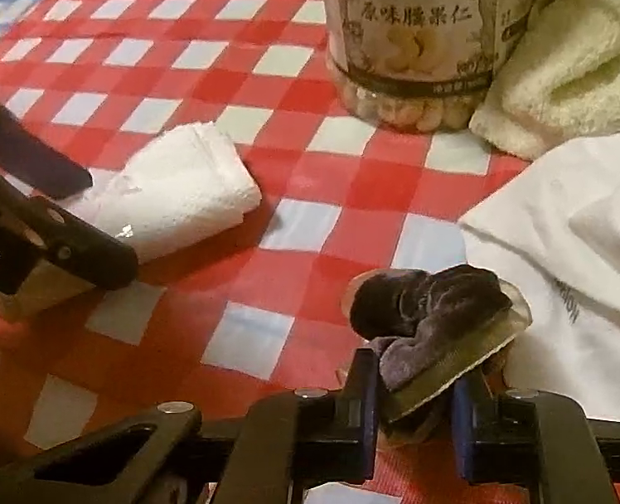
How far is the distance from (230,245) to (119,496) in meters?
0.186

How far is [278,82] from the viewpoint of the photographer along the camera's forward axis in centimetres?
31.9

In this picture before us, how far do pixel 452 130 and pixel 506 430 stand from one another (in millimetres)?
203

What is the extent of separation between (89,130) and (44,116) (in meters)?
0.044

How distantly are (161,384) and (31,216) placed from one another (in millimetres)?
75

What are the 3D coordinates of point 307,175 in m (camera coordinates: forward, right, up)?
(0.269, -0.001, 0.033)

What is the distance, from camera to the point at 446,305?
123 mm

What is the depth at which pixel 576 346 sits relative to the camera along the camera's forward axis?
0.591 ft

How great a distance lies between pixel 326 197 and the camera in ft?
0.848

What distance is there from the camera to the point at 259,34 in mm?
353

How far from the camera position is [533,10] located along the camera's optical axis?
248 millimetres

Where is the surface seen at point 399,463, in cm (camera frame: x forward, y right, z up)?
(17.5, 2.5, -6.3)

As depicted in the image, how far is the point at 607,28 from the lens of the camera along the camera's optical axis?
218 millimetres

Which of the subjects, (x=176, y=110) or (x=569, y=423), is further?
(x=176, y=110)

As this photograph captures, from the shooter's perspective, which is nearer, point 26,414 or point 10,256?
point 10,256

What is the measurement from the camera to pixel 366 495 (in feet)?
0.564

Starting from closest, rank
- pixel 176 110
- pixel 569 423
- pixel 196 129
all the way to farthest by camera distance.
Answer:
pixel 569 423, pixel 196 129, pixel 176 110

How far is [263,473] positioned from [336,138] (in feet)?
0.731

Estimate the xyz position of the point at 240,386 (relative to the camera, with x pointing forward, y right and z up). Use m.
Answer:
(0.209, -0.024, -0.046)

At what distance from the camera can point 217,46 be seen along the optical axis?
1.158ft

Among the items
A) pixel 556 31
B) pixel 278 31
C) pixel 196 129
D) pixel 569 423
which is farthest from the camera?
pixel 278 31

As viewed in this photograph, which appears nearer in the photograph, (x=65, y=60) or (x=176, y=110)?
(x=176, y=110)

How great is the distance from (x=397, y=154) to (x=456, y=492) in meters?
0.152
